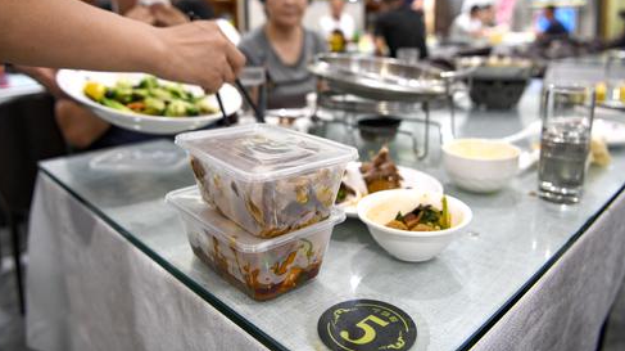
> Distance, the stainless steel chafing dish at (384, 77) to the clear plastic lid at (265, 151) (centimetres)? Answer in a sentence.
Between the stainless steel chafing dish at (384, 77) and the clear plastic lid at (265, 151), the distance is 51.5 centimeters.
> What's the range from the camera to the stainless steel chafing dish at (384, 77) (centimetres)? Answer in a sentence.
Along the camera's viewing axis, the stainless steel chafing dish at (384, 77) is 108.3 centimeters out.
> Range to the stacked food container at (262, 203) (centimetres)? Answer in a sentence.
The photo places the stacked food container at (262, 203) at a depth of 57.7 centimeters.
> I want to know how far the green vegetable dish at (149, 98) is from the camera. Give it in centimetres. Answer in a sentence.
The camera is separated from the green vegetable dish at (149, 98) by 94.7 centimeters.
> What's the camera depth reading for the clear plastic lid at (265, 151) (centimetres)? Answer in a sentence.
The camera sees the clear plastic lid at (265, 151) at a depth of 61.2 centimeters.
> Which is the far one, point (37, 237) or point (309, 270)? Answer in a sentence.
Comparing point (309, 270) and point (37, 237), the more distant object is point (37, 237).
